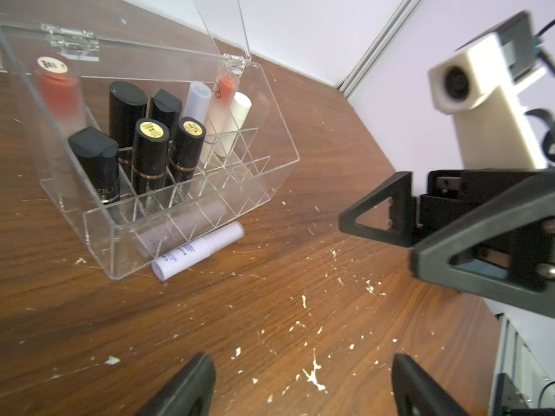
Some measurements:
**Which would the camera see as farther away: pixel (512, 333) or pixel (189, 342)? Reply in plain English.**
Probably pixel (512, 333).

**How do pixel (233, 347) and pixel (52, 81) compare, which is closer to the camera? Reply in plain English.**
Pixel (52, 81) is closer to the camera.

**Pixel (202, 131) and pixel (367, 291): distance? Reply in plain English.**
Roughly 26.5 centimetres.

**Need depth of pixel (202, 131) from the camera. Reply in plain English.**
That's 18.8 centimetres.

